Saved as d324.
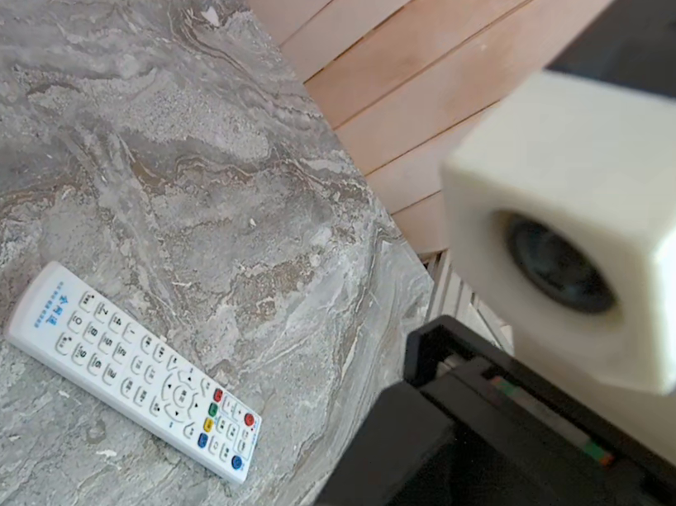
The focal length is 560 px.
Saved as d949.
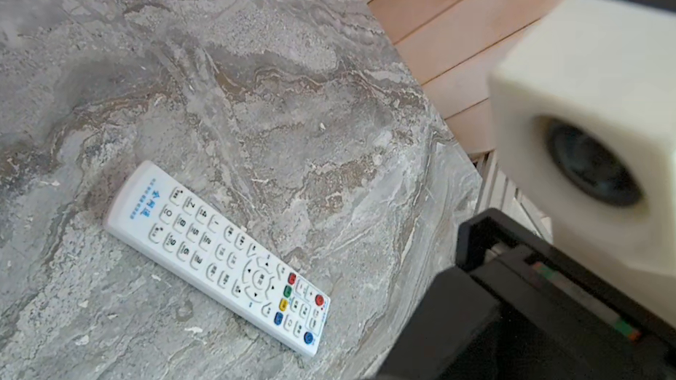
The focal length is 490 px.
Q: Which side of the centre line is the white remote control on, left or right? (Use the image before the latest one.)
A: Left.
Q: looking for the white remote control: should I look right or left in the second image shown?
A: Left.
